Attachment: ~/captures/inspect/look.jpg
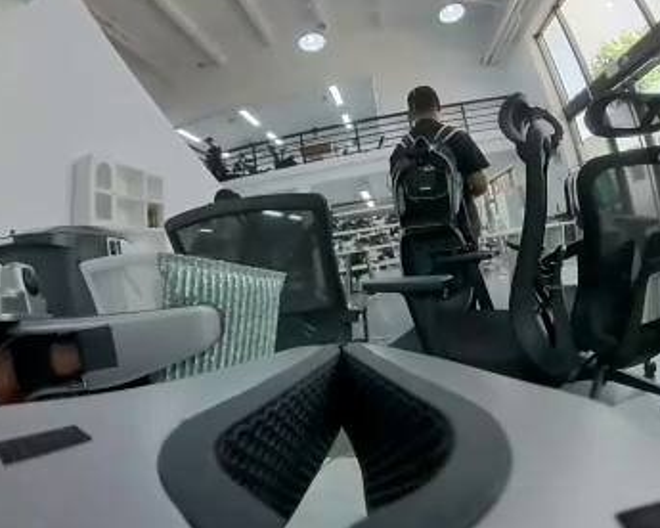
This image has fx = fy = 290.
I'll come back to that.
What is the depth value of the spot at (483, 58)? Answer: It's about 4.678 metres away.
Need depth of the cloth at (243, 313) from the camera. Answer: Its depth is about 0.181 metres.
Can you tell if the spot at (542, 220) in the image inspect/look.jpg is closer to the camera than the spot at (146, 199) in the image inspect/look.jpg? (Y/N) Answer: Y
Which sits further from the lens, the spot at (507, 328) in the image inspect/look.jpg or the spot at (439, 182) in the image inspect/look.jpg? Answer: My answer is the spot at (439, 182) in the image inspect/look.jpg.
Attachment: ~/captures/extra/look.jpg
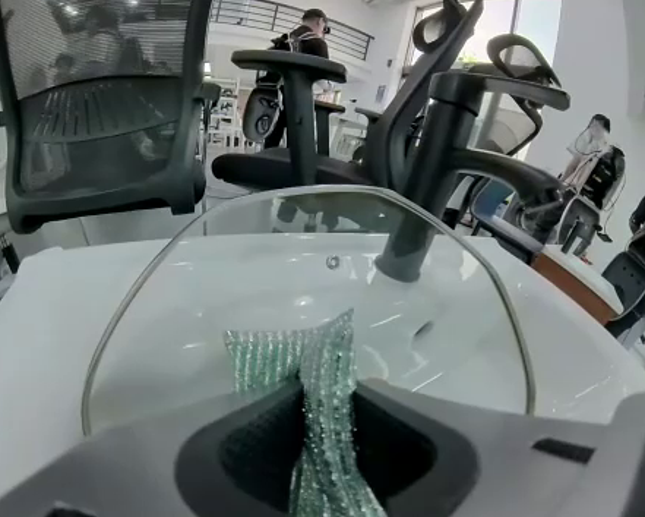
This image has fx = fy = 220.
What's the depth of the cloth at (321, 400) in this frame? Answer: Depth: 0.089 metres.
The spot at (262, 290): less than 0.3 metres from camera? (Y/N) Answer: Y
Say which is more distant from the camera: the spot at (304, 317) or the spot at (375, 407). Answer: The farther one is the spot at (304, 317).
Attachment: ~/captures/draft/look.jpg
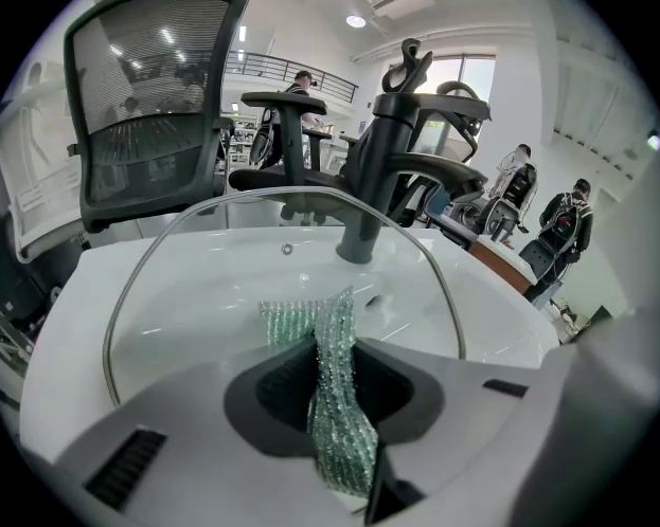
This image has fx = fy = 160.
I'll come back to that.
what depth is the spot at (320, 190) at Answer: The depth is 0.133 metres.
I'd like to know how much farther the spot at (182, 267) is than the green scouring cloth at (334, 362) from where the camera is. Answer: 0.027 metres farther.
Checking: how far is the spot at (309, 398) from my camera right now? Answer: Close to 0.082 metres.
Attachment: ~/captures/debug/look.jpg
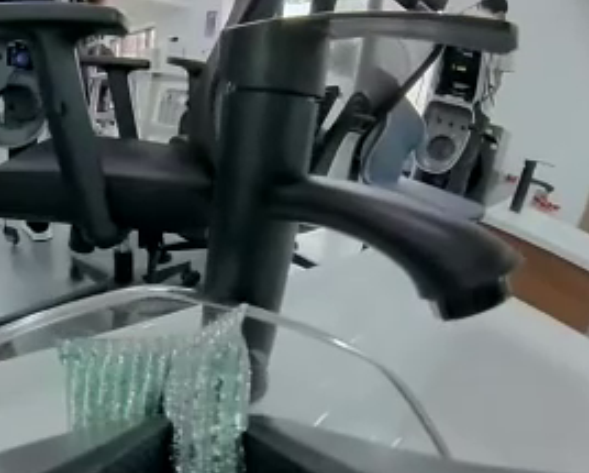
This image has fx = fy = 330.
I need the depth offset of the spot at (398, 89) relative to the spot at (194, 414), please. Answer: My estimate is 0.922 metres.
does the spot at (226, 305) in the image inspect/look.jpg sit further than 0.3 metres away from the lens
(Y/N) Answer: N
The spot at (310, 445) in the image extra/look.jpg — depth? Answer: About 0.083 metres from the camera.
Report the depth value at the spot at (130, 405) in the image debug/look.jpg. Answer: I'd say 0.090 metres.
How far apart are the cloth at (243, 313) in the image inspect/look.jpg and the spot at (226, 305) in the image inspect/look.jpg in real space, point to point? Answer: The distance is about 0.013 metres.
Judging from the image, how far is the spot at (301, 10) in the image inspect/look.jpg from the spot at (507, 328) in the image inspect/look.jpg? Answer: Roughly 6.206 metres in a straight line.
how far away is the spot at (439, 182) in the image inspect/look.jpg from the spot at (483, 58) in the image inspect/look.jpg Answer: My estimate is 5.989 metres.
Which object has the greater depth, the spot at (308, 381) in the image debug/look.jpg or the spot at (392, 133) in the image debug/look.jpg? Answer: the spot at (392, 133) in the image debug/look.jpg
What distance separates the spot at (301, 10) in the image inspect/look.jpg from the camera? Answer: 4.233 metres, roughly.
